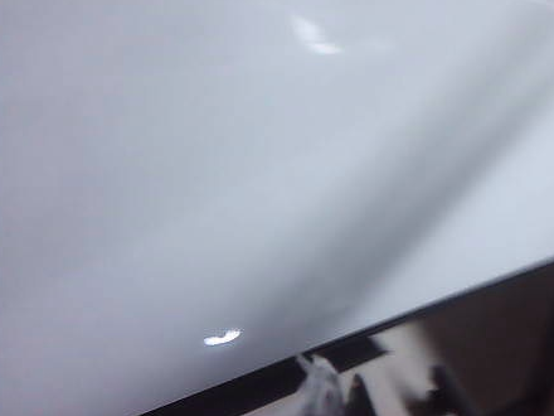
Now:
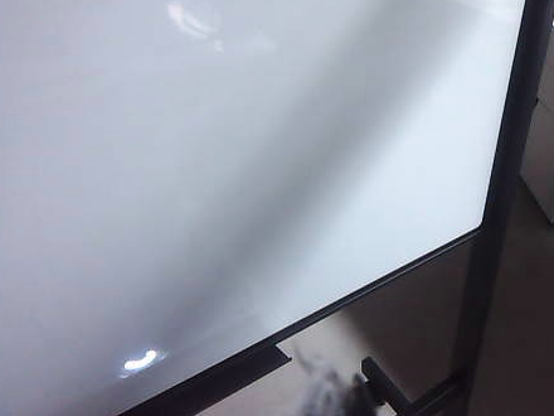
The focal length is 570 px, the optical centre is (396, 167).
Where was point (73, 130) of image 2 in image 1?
[233, 108]
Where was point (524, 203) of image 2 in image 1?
out of view
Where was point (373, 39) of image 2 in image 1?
[512, 48]
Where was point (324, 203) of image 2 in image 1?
[437, 205]
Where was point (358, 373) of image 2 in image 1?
[426, 376]
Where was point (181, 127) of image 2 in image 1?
[324, 117]
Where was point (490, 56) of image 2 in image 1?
out of view
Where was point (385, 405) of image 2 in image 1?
out of view
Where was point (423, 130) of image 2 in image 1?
[544, 144]
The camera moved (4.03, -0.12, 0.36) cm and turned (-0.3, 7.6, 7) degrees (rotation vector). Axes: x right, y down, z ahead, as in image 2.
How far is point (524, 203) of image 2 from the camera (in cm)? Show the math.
Same point in image 1: out of view, so can't triangulate
Depth: about 189.3 cm
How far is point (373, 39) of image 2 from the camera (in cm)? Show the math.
Same point in image 1: (512, 48)
Lens distortion: small
With the camera's turn undone = (512, 48) rotated by (0.3, -7.6, -7) degrees = (420, 38)
Shift in x = 420 - 373 = 47 px
Pixels from centre = 420 - 396 = 24 px
Depth = (focal length * move right - pixels from centre * move ahead) / shift = (570 * 4.03 - 24 * 0.36) / 47 = (2297.1 - 8.64) / 47 = 2288.46 / 47 = 48.7 cm
